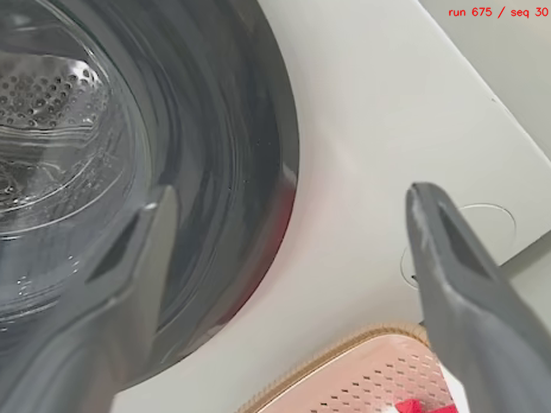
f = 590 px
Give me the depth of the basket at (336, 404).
52 cm
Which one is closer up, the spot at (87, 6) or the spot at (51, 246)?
The spot at (87, 6)
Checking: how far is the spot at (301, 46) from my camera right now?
38 cm
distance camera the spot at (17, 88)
42 cm
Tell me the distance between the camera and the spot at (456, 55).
41 cm
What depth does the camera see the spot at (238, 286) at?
47 cm
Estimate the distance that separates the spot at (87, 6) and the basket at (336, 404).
38 cm
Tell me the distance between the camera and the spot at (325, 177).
45 cm
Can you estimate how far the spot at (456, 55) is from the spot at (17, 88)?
31 cm
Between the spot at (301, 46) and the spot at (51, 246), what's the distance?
25 cm
